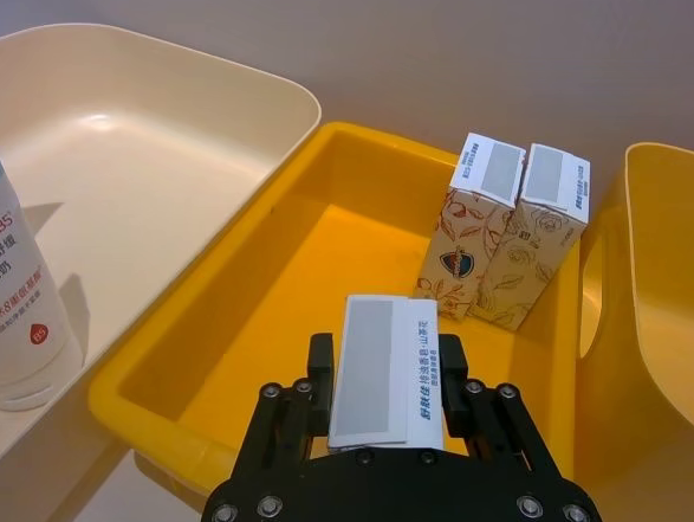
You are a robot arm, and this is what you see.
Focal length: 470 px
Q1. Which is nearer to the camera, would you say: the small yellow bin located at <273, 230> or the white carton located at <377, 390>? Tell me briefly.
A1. the white carton

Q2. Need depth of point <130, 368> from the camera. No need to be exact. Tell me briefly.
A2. Around 18 cm.

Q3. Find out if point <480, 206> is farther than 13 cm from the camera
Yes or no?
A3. yes

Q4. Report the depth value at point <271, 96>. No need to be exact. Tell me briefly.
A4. 35 cm.

